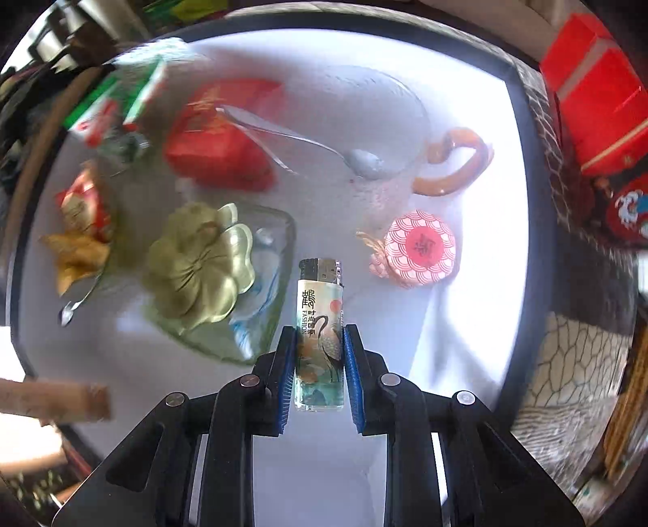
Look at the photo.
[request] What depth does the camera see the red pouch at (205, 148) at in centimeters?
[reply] 13.2
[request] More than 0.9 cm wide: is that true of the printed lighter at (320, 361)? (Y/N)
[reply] Y
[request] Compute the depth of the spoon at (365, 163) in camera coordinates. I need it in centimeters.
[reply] 16.9
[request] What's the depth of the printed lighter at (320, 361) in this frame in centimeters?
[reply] 10.9
